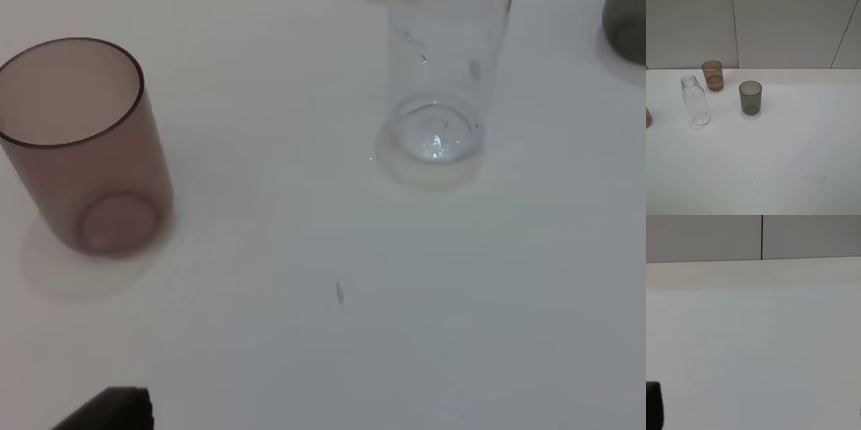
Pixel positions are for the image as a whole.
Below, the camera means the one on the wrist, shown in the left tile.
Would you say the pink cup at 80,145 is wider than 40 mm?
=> yes
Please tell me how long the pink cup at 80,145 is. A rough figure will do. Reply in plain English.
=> 112 mm or so.
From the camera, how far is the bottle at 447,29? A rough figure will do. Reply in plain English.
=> The bottle at 447,29 sits about 401 mm away.
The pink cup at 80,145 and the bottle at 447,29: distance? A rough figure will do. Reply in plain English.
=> approx 180 mm
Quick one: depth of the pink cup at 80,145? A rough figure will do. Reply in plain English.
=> I'd estimate 347 mm.
